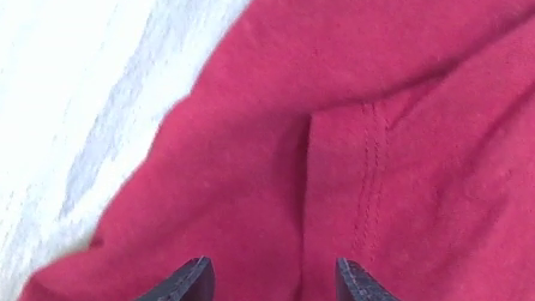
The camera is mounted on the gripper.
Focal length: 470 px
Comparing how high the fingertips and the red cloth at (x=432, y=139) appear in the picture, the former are lower.
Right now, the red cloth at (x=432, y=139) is 7cm from the gripper tips.
